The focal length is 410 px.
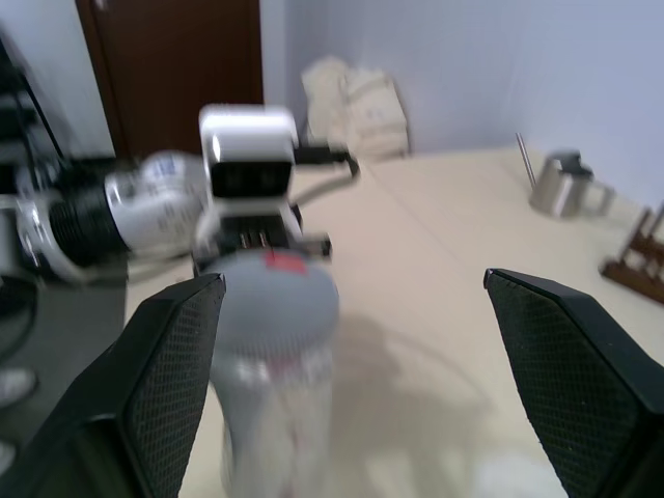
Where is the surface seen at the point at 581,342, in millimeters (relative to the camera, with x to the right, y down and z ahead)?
(43, 16, 67)

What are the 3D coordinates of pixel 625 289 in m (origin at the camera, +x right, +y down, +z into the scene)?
(0.364, 0.053, 0.480)

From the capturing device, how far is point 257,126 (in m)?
0.204

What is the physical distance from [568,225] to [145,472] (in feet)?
2.212

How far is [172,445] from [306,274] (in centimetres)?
9.6

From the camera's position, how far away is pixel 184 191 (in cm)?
27.8

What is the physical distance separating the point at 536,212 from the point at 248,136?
0.573 m

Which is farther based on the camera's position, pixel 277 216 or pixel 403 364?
pixel 403 364

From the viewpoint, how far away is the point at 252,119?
0.204 metres

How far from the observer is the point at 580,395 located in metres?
0.066

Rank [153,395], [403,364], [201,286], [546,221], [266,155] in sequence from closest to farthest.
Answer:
[153,395] < [201,286] < [266,155] < [403,364] < [546,221]

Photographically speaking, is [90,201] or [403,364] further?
[403,364]

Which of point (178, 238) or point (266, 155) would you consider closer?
point (266, 155)

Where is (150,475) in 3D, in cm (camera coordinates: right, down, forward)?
(-2.7, 3.6, 6.3)

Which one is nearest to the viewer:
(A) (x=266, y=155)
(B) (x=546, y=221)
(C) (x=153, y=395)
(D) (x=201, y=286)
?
(C) (x=153, y=395)

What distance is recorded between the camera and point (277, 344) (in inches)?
4.93

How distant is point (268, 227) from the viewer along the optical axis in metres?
0.229

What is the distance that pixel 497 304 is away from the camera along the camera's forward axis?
0.099 m

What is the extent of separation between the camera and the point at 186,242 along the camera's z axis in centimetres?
30.1

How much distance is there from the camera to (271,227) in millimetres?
230

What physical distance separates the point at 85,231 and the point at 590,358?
0.292 meters

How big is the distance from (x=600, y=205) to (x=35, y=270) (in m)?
0.755

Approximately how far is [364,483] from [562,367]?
0.262 meters
